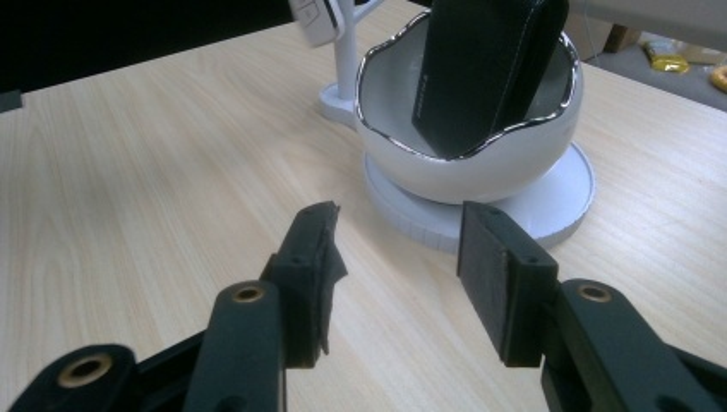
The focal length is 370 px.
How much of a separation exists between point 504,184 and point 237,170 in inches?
8.05

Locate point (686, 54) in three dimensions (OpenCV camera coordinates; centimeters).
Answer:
(152.4, -71.6, 174.3)

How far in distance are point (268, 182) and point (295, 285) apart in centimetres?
22.5

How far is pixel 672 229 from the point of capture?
24.1 centimetres

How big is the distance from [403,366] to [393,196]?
0.359 ft

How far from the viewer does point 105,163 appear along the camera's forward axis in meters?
0.31

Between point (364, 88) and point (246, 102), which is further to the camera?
point (246, 102)

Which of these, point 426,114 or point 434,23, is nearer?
point 434,23

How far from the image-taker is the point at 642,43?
6.200ft

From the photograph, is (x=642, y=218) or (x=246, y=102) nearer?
(x=642, y=218)

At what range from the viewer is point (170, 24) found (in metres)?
0.58

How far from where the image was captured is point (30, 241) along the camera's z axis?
25.3 centimetres

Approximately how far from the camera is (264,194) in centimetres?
27.8

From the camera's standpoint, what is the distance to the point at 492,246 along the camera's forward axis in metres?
0.08

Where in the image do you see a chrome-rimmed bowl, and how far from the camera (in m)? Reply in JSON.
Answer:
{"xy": [479, 162], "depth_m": 0.186}

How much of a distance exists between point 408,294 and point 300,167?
0.14m

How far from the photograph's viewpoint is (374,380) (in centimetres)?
18.0

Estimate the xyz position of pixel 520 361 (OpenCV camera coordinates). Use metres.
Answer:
(0.033, 0.032, 0.077)
